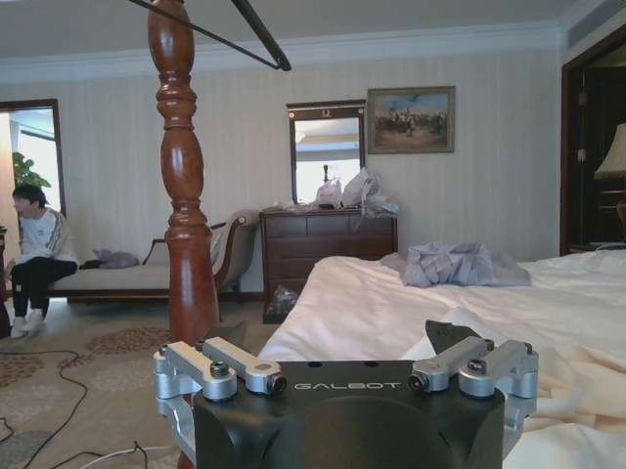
Tell me the distance from the viewpoint to pixel (419,268). Use a full sentence. Answer: From the lens, pixel (419,268) is about 1.17 meters away.
depth of pixel (469,197)
Use a full sentence. Answer: Looking through the camera, pixel (469,197) is about 3.66 meters away.
Pixel (419,231) — depth? Use a full sentence. Answer: The z-distance from the camera to pixel (419,231) is 3.71 meters.
What's the camera depth reading for pixel (248,252)? Use a full sentence. Answer: Pixel (248,252) lies at roughly 3.64 meters from the camera.
Check whether the distance from the camera to pixel (382,64) exceeds 2 meters. Answer: yep
